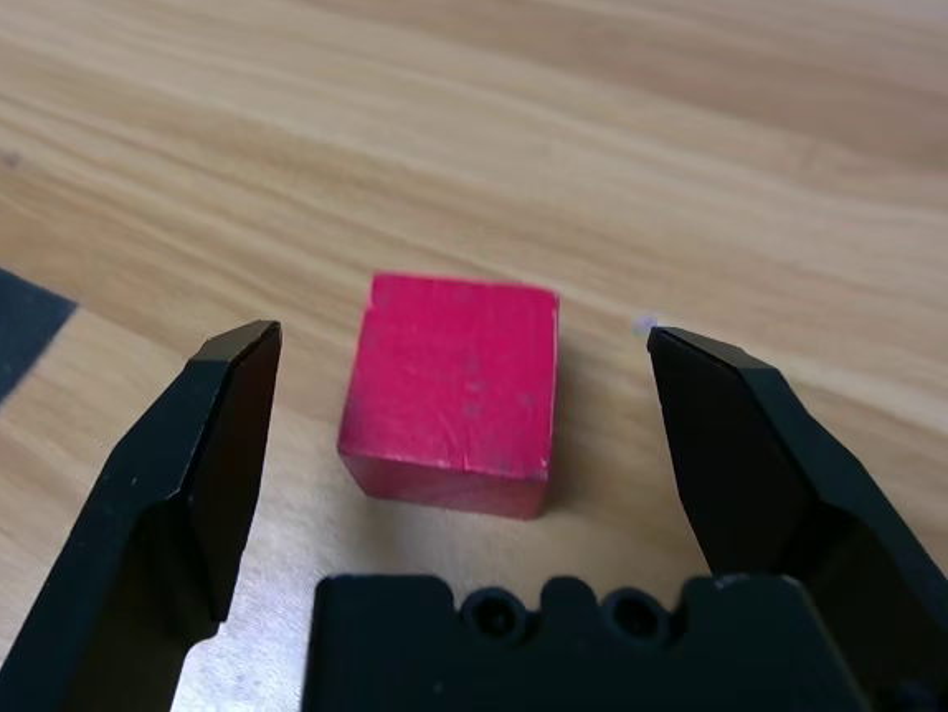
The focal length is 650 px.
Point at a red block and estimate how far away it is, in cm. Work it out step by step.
Position in the image: (459, 393)
Edges: (351, 379), (554, 406)
Apparent size = √((554 - 351)² + (406 - 379)²) = 205 px
Physical size ≈ 4.2 cm
Distance = focal length · physical size / apparent size = 650 · 4.2 / 205 = 13.3 cm
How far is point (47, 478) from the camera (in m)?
0.17
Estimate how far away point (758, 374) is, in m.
0.10
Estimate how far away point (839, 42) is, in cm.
20.5
